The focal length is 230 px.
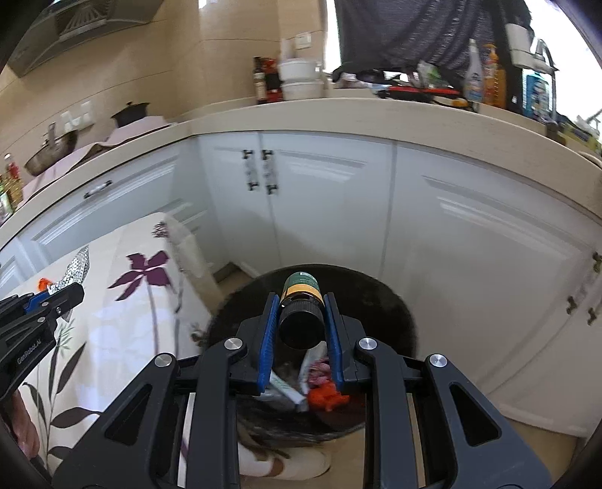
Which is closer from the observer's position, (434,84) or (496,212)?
(496,212)

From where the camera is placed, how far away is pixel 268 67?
799mm

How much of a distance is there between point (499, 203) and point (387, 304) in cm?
22.6

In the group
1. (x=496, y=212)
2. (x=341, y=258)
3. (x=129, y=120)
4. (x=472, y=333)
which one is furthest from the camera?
(x=129, y=120)

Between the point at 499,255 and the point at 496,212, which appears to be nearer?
the point at 496,212

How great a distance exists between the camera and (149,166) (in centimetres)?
65.9

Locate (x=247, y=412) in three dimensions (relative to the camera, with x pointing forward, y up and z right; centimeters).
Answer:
(21.6, -20.1, -6.5)

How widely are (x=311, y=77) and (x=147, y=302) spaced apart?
3.184 feet

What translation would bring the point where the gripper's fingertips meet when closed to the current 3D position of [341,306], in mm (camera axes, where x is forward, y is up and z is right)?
(245, -70, 65)

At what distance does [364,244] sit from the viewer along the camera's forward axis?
1.568 feet

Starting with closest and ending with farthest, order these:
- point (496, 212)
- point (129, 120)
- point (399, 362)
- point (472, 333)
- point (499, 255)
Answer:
point (399, 362)
point (496, 212)
point (499, 255)
point (472, 333)
point (129, 120)

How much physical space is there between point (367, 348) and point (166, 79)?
4.964 ft

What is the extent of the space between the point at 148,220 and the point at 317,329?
0.49 metres

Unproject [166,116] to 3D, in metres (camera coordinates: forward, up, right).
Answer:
(1.026, 0.726, -0.781)

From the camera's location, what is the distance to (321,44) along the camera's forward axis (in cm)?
76.4

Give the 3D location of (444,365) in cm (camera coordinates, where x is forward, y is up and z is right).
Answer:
(5.9, -4.1, 4.7)

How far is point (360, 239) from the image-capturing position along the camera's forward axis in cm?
48.1

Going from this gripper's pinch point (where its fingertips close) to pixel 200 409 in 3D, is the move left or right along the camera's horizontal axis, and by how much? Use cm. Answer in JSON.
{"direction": "left", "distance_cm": 2.7}

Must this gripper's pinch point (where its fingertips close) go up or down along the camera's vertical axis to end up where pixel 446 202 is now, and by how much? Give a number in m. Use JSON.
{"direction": "up", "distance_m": 0.100}

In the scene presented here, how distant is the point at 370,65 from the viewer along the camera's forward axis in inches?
27.22

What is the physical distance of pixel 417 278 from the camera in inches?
16.46

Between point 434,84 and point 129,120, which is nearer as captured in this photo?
point 434,84

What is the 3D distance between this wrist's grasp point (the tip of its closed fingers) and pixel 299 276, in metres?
0.02

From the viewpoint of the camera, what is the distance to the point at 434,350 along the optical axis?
1.483ft

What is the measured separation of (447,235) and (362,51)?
2.947ft

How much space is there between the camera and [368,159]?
1.224 feet

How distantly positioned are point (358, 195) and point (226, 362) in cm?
40.8
